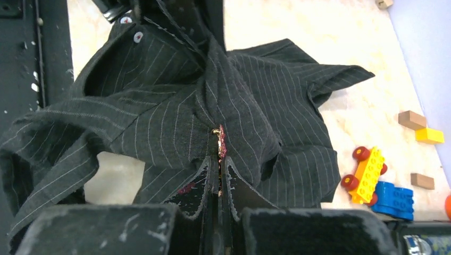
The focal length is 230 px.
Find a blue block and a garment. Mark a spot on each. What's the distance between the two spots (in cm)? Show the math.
Blue block: at (393, 204), depth ~ 40.0 cm
Garment: at (154, 95), depth ~ 16.7 cm
Offset in the image plane ~ 38.2 cm
Depth offset = 40.0 - 16.7 = 23.3 cm
Total distance = sqrt(offset in the image plane**2 + depth offset**2) = sqrt(38.2**2 + 23.3**2) = 44.7 cm
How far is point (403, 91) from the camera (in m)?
0.533
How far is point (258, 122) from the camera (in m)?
0.182
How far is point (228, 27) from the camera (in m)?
0.411
